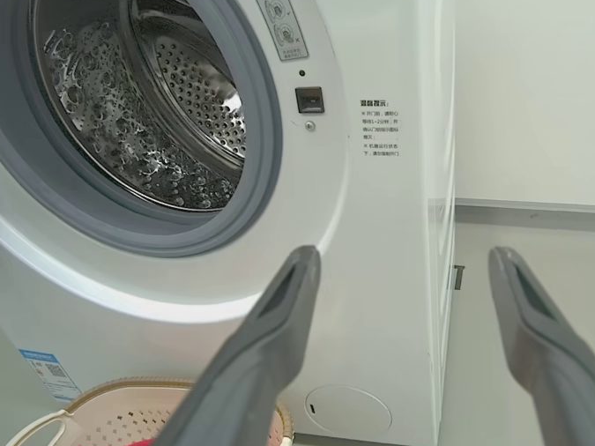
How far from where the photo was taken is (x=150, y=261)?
48.7cm

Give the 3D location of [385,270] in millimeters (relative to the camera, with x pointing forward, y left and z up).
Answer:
(368, -76, -41)

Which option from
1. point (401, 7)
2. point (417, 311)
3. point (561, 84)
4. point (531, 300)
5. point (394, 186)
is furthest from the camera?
point (561, 84)

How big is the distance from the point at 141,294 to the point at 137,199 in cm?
10.6

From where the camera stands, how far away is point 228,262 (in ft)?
1.476

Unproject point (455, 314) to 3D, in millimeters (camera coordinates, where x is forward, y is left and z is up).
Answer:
(702, -265, -156)

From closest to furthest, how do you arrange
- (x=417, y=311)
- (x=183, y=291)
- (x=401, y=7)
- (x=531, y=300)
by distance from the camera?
1. (x=531, y=300)
2. (x=401, y=7)
3. (x=417, y=311)
4. (x=183, y=291)

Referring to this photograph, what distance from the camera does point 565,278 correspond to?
0.729m

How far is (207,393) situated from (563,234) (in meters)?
0.963

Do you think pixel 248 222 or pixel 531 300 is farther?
pixel 248 222

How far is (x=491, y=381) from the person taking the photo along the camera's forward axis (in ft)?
1.895

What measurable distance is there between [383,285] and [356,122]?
149 mm

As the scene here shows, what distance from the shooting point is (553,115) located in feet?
2.391

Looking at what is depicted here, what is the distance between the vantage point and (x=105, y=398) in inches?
21.02

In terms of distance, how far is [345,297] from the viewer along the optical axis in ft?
1.310

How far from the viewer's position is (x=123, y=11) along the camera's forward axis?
67.9 centimetres

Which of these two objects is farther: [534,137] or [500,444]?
[534,137]

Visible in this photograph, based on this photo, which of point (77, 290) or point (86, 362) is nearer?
point (77, 290)

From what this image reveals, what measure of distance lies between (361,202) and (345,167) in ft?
0.101

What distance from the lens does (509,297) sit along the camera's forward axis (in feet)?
0.267

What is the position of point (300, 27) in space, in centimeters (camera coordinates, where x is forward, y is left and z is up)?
(30.4, -0.2, 13.6)

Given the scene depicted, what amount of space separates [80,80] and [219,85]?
0.641 feet

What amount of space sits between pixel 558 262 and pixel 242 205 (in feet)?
2.193
